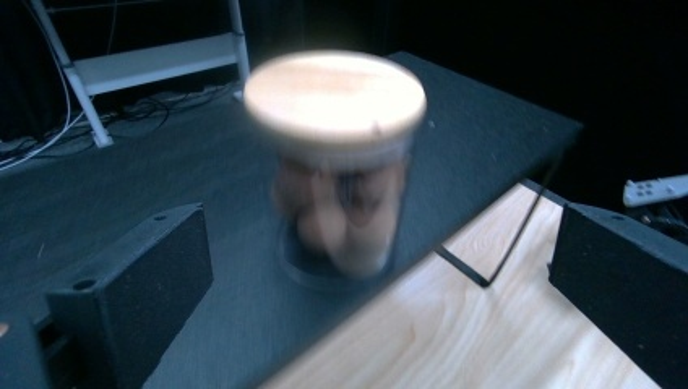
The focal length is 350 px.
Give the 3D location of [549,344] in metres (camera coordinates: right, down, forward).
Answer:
(0.208, 0.152, 0.354)

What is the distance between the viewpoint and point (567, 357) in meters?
0.344

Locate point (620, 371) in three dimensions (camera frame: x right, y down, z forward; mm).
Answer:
(263, 169, 333)

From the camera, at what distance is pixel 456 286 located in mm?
406

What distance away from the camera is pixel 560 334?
0.362 metres

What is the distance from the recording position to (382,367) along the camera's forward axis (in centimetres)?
33.4

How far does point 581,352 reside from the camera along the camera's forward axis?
348 millimetres

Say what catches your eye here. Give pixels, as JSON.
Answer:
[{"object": "jar", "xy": [338, 162]}]

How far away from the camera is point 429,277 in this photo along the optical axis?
414 mm

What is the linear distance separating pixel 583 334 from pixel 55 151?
8.655 ft

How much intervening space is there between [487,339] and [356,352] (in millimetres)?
135

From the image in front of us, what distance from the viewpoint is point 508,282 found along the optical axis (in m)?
0.412

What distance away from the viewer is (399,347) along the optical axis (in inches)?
13.74

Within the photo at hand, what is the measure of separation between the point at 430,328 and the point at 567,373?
5.13 inches

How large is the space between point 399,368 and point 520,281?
7.30 inches
